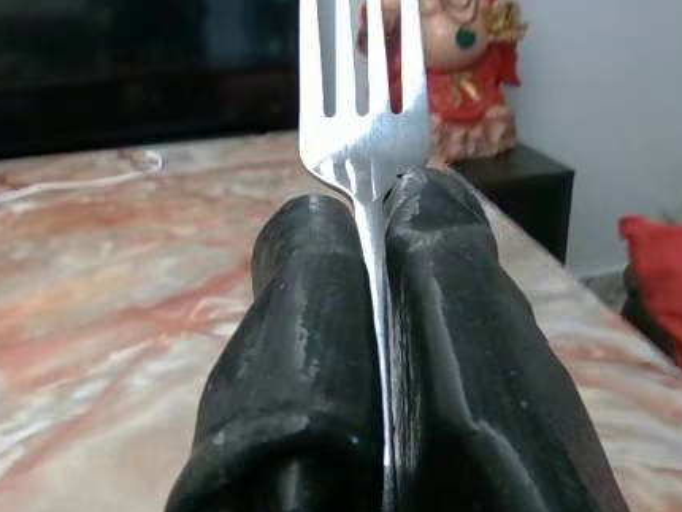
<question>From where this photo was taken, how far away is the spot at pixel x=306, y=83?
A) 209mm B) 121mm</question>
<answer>B</answer>
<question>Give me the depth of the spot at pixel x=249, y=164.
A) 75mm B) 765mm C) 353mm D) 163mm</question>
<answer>B</answer>
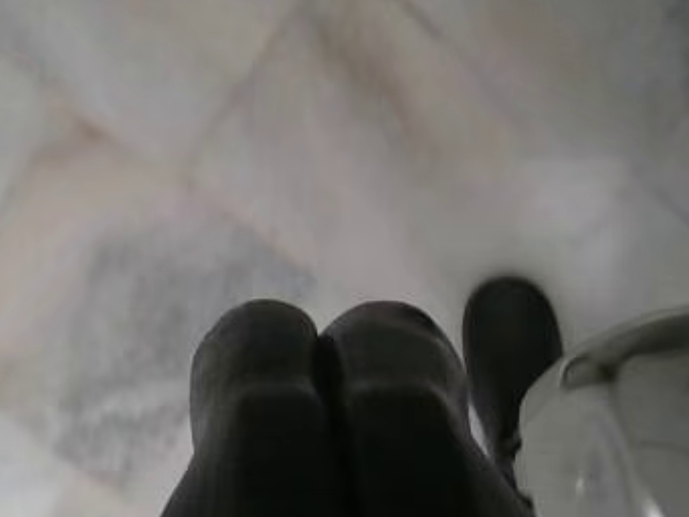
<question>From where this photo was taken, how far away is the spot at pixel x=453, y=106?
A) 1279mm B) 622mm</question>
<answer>B</answer>
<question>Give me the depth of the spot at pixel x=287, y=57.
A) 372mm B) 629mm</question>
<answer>B</answer>
